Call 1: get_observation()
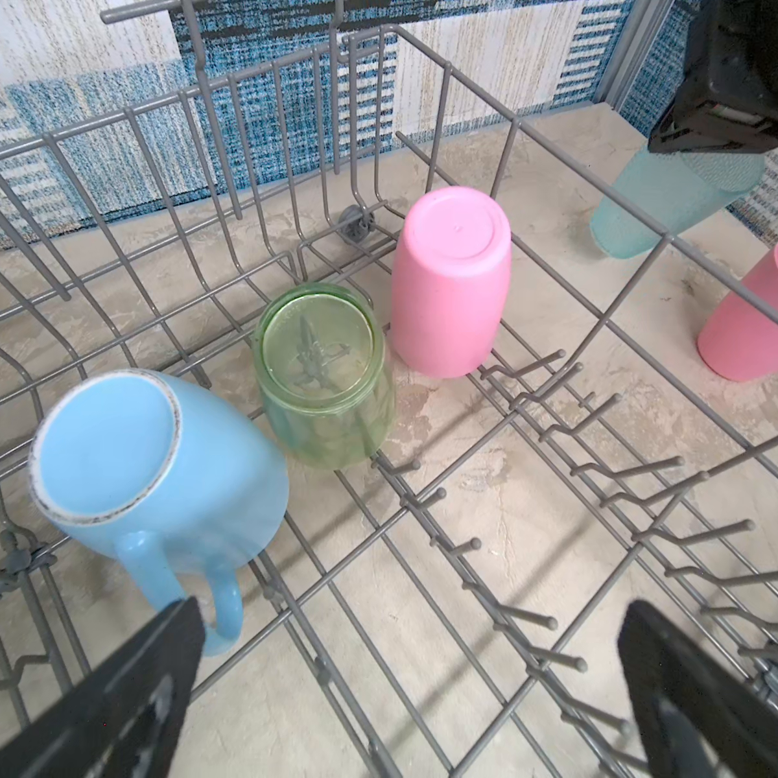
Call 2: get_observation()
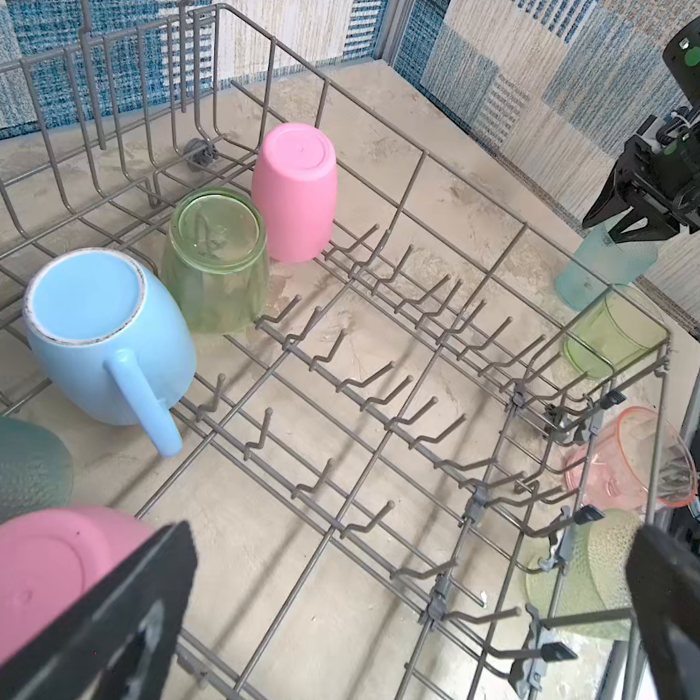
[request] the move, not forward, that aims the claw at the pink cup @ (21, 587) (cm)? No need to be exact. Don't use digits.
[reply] Fifteen centimetres to the left and nine centimetres down
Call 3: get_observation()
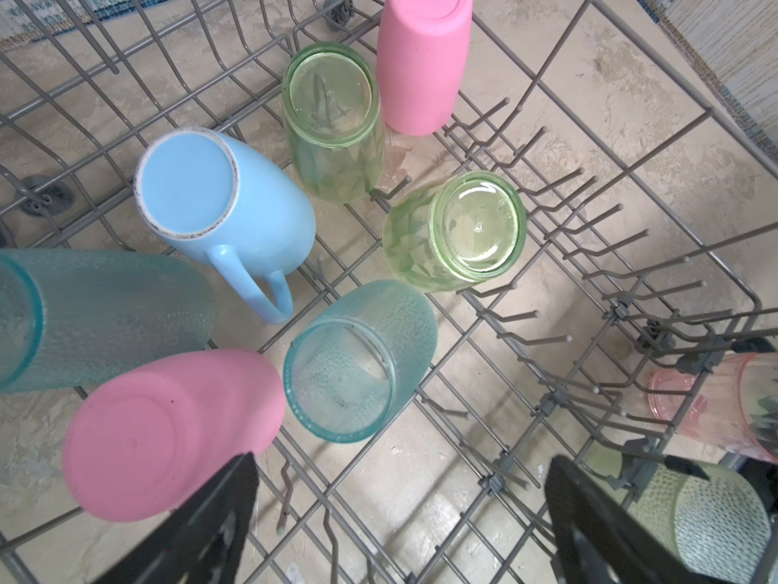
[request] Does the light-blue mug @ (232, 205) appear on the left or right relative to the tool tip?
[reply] Left
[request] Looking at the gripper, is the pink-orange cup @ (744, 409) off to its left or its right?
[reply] Right
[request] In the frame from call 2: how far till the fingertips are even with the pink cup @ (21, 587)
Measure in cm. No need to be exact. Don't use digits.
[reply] Five centimetres
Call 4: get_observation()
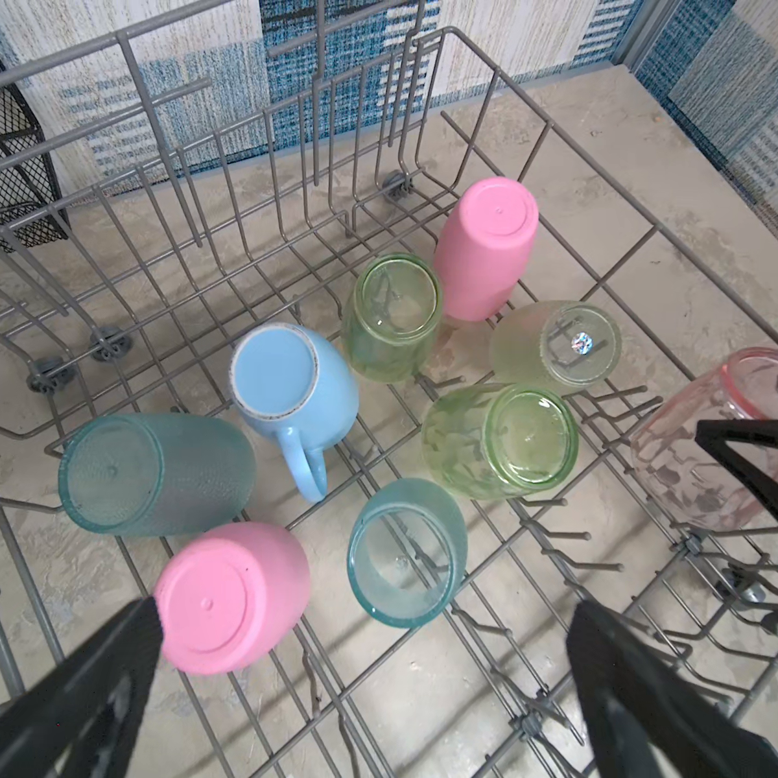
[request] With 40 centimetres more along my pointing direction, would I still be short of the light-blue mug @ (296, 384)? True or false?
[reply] False
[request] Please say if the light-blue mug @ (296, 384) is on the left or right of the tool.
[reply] Left
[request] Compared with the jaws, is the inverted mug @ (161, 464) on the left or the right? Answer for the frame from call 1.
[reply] Left
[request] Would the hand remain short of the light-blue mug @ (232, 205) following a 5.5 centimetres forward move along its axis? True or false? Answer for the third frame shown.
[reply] True
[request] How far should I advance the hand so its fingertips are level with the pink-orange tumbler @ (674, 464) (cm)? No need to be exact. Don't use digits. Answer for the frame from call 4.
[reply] Seventeen centimetres
